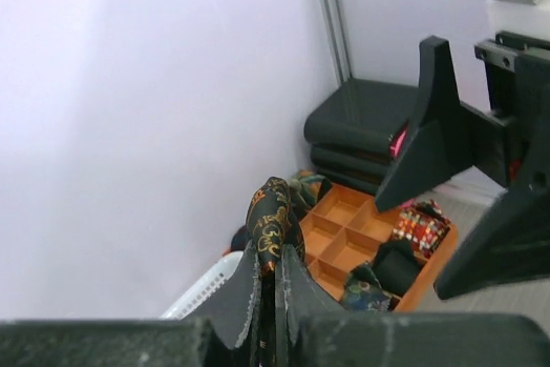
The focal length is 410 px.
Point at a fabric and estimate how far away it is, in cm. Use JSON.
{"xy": [422, 224], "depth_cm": 66.6}
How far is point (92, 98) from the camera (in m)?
0.529
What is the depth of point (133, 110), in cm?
57.4
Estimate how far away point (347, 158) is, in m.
0.773
